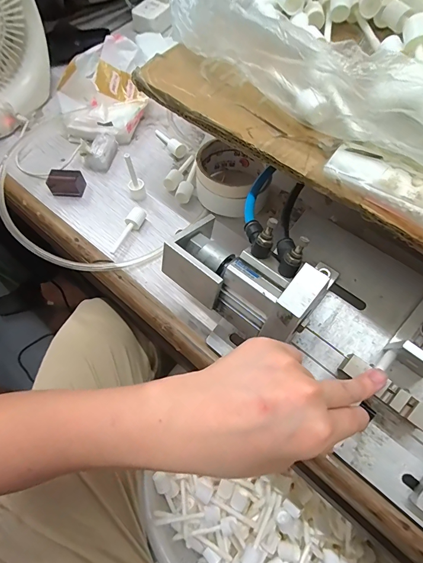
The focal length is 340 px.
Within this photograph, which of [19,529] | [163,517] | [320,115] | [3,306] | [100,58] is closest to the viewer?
[320,115]

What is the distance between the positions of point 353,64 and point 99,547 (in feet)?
1.574

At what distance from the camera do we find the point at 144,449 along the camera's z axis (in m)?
0.190

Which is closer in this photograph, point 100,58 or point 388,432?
point 388,432

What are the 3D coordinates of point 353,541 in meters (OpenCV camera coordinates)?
(0.173, 0.316, 0.414)

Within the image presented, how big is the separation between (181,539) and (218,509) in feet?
0.194

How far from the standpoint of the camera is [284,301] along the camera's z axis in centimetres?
24.2

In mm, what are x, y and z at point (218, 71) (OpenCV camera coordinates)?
(7, -194, 315)

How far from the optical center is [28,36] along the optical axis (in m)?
0.472

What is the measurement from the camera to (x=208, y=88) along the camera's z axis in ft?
1.006

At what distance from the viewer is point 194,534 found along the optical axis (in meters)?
0.418

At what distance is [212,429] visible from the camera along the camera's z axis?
0.604ft

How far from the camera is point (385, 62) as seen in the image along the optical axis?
0.191m

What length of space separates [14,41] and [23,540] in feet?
2.064

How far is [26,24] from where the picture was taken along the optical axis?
46.5cm

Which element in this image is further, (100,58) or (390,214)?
(100,58)

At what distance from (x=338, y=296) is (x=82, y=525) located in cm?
35.6

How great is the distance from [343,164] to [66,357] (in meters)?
0.356

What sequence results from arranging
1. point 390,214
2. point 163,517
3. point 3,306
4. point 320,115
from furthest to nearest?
point 3,306
point 163,517
point 320,115
point 390,214

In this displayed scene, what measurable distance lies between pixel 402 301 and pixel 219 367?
6.97 inches

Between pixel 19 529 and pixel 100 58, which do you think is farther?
pixel 100 58

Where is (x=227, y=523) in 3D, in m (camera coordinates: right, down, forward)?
(0.020, 0.296, 0.415)

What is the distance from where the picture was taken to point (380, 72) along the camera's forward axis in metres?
0.193
